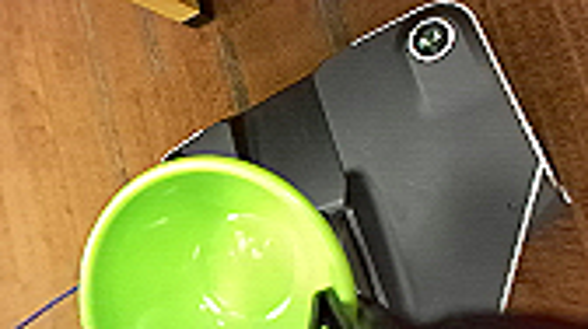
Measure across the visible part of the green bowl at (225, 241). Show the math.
True size ≈ 11.5 cm
Endpoints: (89, 241), (337, 241)
Apparent size = 337 − 89 = 248 px
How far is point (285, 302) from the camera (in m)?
0.158
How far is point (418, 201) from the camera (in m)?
0.449
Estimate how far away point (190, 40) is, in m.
0.995
